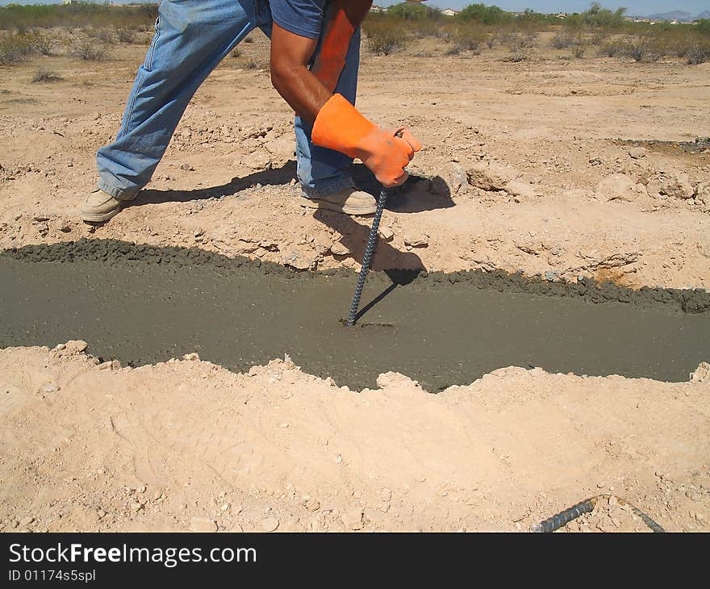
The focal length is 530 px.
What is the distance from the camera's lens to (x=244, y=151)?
4.48 meters

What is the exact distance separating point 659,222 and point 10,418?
3646 millimetres

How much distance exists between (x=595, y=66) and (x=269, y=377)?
33.9ft

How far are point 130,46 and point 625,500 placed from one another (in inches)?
578

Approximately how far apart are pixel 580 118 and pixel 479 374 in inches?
190

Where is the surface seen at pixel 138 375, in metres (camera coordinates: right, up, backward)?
(-0.96, -0.36, -2.35)

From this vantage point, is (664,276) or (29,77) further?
(29,77)

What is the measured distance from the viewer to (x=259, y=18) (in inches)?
109

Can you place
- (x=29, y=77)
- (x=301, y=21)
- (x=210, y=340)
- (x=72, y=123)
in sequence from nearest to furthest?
(x=301, y=21), (x=210, y=340), (x=72, y=123), (x=29, y=77)

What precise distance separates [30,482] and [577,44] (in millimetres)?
14681

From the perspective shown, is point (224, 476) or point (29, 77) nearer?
point (224, 476)

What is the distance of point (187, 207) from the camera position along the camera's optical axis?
3.47m

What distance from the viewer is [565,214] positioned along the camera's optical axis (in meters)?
3.42

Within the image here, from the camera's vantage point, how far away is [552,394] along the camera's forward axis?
92.0 inches

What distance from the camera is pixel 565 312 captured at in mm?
3016

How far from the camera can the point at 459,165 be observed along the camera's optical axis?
396 cm

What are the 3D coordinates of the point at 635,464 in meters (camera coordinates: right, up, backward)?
(1.05, -0.64, -1.99)

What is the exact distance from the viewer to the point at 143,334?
2.77 m

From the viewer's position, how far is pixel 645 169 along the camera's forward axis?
3896mm

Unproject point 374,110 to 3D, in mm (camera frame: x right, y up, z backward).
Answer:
(232, 2165, -6258)

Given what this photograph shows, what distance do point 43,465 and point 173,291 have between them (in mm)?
1341
